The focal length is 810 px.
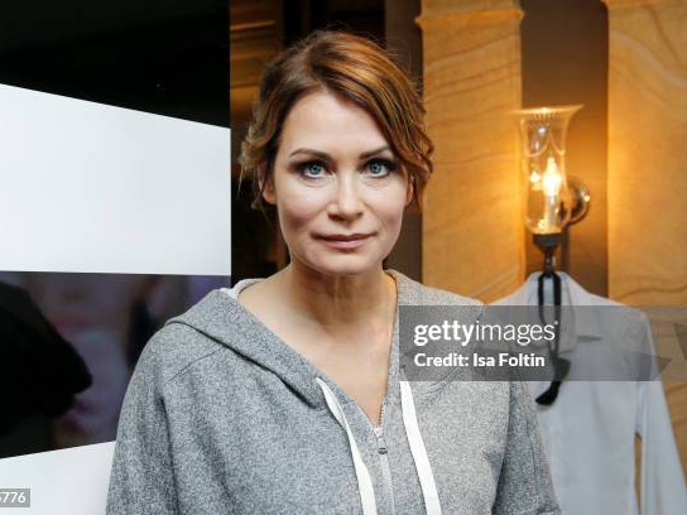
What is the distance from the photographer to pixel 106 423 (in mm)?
1273

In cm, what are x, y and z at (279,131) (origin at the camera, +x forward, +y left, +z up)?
(117, 9, 18)

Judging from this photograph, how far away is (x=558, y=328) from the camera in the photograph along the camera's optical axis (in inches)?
90.0

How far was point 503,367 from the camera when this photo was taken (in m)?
1.33

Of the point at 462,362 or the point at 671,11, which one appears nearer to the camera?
the point at 462,362

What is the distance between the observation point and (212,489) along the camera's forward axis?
3.64ft

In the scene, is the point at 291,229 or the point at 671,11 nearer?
the point at 291,229

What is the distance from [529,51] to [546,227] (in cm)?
70

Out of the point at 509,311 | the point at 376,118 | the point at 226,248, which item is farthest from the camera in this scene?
the point at 509,311

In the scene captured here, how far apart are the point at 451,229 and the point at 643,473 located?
1036 mm

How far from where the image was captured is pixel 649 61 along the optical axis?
2.57m

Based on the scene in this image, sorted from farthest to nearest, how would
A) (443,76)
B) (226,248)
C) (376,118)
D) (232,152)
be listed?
1. (232,152)
2. (443,76)
3. (226,248)
4. (376,118)

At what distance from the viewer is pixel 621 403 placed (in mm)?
2214

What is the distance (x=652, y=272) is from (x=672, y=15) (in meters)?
0.80

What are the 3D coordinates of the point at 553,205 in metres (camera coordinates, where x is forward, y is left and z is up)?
(2.47, -0.64, 0.16)

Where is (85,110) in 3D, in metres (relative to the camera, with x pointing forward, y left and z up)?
(1.24, 0.40, 0.23)

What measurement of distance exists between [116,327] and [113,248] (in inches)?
5.0

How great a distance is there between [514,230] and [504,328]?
0.80 meters

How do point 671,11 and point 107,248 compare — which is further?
point 671,11

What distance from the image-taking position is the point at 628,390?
2.21 m

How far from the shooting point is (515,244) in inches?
109

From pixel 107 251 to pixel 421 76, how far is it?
1893mm

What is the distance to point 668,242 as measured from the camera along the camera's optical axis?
8.32 feet
